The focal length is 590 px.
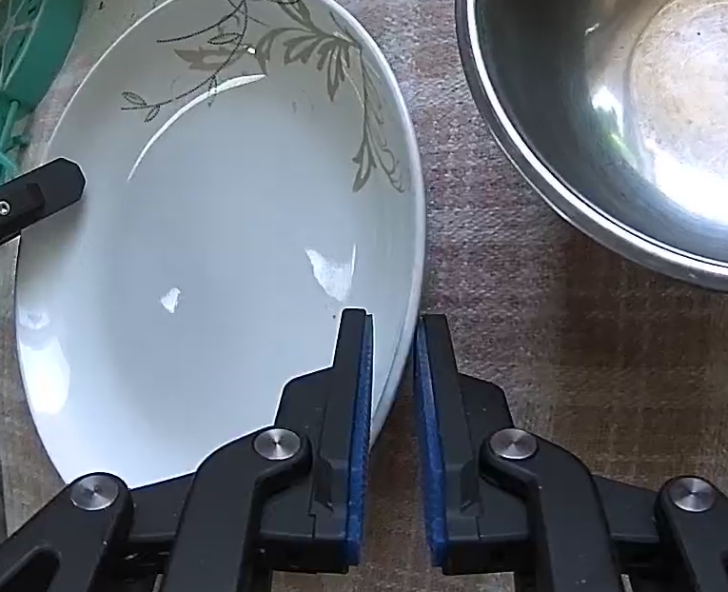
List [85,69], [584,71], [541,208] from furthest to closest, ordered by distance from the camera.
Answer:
[85,69]
[541,208]
[584,71]

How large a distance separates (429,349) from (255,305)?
3.14 inches

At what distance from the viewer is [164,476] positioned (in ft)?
0.589

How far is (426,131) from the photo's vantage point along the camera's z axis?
158mm

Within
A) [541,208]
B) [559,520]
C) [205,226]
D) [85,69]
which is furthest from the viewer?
[85,69]

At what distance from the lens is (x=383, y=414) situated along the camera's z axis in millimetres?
122

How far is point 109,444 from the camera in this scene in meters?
0.187

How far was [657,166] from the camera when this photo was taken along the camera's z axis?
119 mm

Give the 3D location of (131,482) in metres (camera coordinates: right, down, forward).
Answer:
(-0.075, 0.064, 0.177)

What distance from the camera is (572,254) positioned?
135mm

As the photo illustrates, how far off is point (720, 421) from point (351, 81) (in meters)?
0.128

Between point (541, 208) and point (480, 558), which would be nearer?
point (480, 558)

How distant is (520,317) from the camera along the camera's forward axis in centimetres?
14.1

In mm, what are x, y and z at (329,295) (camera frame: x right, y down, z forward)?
(-9, 0, 162)

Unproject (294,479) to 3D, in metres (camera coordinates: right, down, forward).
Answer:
(-0.010, 0.026, 0.081)

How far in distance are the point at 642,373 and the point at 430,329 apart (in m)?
0.053

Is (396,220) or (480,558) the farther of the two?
(396,220)

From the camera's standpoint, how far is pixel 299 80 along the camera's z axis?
168mm

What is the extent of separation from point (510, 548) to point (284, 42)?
151mm

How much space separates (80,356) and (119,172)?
0.237 feet

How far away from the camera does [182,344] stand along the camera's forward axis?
19.1 centimetres

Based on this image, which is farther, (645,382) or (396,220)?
(396,220)

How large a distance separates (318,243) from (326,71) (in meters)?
0.049
